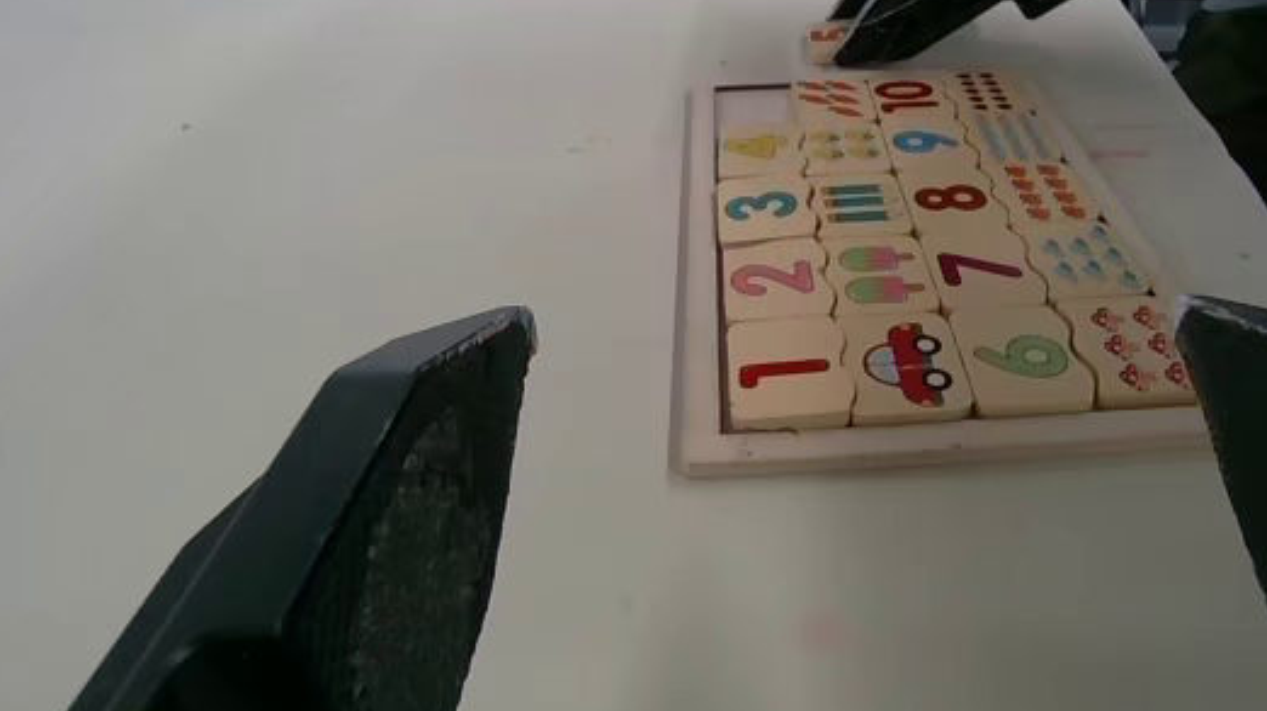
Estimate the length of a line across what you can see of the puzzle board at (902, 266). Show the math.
Physical span ≈ 13.1 cm
Edges: (680, 278), (1151, 254)
Span in the image = √((1151 - 680)² + (278 - 254)²) = 472 px
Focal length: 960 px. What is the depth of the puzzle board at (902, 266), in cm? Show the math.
Depth = focal length × physical span / span in the image = 960 × 13.1 / 472 = 26.6 cm
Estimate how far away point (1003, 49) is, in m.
0.393
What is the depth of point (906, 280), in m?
0.252
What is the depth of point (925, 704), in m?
0.159
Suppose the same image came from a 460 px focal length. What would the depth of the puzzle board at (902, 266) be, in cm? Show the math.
Depth = focal length × physical span / span in the image = 460 × 13.1 / 472 = 12.8 cm
